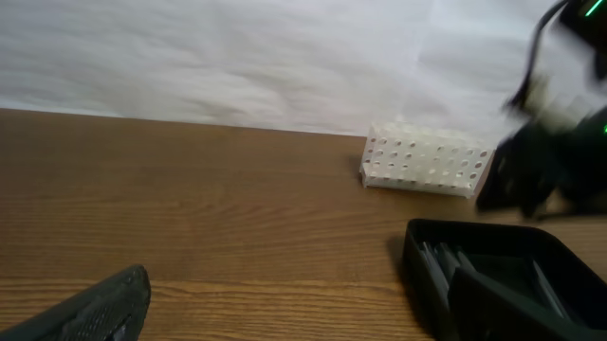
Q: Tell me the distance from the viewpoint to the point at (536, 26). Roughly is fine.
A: Approx. 22in
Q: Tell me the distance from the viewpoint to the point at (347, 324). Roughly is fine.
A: Approx. 11in
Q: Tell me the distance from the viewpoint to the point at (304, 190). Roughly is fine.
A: Approx. 18in
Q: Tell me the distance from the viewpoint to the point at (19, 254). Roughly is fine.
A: Approx. 12in
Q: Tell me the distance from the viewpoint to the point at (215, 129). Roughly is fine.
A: Approx. 24in
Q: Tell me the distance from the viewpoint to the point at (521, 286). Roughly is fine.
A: Approx. 13in
